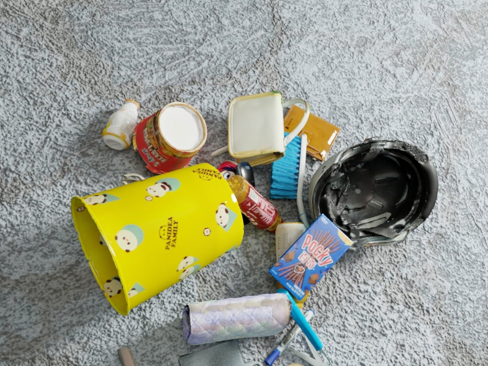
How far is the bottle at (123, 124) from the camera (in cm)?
117.0
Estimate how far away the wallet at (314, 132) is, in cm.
128.6
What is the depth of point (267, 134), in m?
1.16
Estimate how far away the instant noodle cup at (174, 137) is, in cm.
114.1
